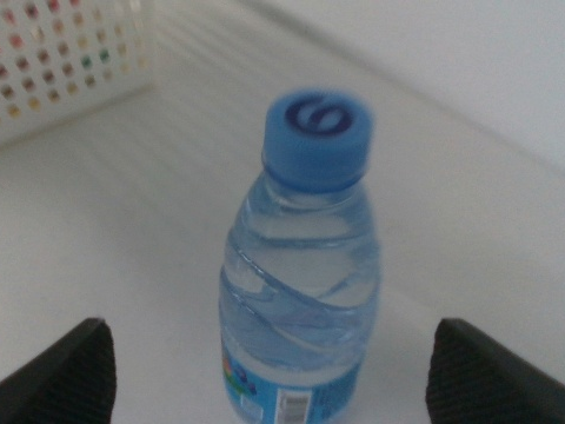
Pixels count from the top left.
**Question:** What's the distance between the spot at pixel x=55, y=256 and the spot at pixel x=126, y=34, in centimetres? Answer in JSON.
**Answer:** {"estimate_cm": 17.9}

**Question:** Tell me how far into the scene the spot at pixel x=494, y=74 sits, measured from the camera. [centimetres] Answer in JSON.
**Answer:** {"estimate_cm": 41.9}

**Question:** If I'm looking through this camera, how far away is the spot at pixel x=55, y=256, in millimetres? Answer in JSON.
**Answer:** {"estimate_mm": 328}

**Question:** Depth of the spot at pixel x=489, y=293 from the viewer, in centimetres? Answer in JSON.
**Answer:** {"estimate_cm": 32.6}

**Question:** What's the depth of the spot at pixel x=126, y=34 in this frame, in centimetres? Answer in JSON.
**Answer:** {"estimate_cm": 40.0}

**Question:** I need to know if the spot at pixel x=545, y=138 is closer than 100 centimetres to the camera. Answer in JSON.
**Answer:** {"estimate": true}

